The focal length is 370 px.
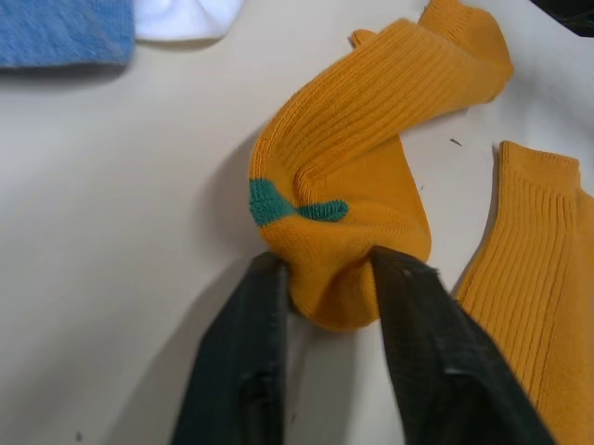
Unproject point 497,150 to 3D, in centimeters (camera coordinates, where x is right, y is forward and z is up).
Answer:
(10.8, 19.6, 3.8)

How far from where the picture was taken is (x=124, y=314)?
8.4cm

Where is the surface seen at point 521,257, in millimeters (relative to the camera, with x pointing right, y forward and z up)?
(91, 147, -14)

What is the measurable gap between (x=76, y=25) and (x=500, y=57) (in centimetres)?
19.1

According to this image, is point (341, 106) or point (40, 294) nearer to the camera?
point (40, 294)

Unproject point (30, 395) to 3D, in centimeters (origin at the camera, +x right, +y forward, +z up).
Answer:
(-5.2, 7.0, -3.4)

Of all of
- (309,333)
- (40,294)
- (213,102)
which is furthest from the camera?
(213,102)

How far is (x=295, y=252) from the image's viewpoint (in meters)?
0.09

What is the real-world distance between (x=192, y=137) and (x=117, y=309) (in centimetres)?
5.7

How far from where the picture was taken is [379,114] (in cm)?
12.3

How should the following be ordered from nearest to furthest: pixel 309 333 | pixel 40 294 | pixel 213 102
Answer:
1. pixel 40 294
2. pixel 309 333
3. pixel 213 102

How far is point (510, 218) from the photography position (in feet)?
0.52

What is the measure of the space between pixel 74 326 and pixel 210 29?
0.367 ft

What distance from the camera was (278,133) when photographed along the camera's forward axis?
0.10 meters

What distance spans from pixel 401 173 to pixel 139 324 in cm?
10.0

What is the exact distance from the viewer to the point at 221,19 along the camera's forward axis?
0.14 metres

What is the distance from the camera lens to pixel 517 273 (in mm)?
140

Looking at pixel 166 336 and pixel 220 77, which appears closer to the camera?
pixel 166 336

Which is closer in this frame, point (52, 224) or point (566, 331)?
point (52, 224)

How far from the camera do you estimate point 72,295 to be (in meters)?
0.08

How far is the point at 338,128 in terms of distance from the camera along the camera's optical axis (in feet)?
0.38

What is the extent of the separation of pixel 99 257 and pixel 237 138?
5.8cm

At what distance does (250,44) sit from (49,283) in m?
0.12
